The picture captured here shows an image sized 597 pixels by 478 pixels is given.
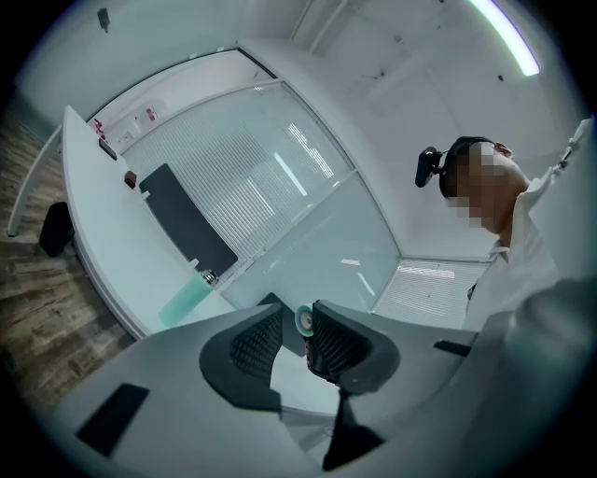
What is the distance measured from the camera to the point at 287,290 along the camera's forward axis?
985 mm

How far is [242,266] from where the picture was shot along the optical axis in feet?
2.844

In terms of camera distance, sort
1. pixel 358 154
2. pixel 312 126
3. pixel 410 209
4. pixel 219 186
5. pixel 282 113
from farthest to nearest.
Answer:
1. pixel 410 209
2. pixel 358 154
3. pixel 312 126
4. pixel 282 113
5. pixel 219 186

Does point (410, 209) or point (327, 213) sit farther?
point (410, 209)

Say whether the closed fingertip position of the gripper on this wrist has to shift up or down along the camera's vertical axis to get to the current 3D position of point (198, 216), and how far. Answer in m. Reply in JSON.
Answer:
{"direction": "up", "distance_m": 0.177}

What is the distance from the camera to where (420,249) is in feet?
4.881

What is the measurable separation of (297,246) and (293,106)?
1.331 metres

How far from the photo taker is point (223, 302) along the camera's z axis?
765 mm

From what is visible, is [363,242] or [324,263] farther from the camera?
[363,242]

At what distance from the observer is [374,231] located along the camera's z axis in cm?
139.1

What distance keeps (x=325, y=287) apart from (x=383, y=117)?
208.1 centimetres

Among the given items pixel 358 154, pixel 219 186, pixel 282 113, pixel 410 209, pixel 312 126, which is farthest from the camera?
pixel 410 209

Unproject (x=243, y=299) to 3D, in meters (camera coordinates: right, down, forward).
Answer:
(-0.358, 0.419, 0.861)

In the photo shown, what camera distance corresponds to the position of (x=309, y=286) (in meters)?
1.056

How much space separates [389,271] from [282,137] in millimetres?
1806

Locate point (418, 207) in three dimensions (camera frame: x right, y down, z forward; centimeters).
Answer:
(153.7, -36.8, 145.8)

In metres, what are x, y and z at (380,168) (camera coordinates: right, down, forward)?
(1.007, -0.833, 1.484)

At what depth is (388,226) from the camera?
1.508 m

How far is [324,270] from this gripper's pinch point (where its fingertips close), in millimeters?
1051

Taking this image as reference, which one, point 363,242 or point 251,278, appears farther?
point 363,242

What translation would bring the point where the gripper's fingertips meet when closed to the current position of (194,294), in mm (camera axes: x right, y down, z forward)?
(-278, 99, 196)

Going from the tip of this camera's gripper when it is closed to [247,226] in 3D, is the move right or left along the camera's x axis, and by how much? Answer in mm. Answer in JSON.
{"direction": "left", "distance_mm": 338}

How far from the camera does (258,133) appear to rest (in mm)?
946

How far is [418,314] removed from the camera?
100.3cm

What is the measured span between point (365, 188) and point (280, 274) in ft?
3.987

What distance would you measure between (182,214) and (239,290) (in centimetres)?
59.9

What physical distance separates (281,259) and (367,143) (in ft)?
5.516
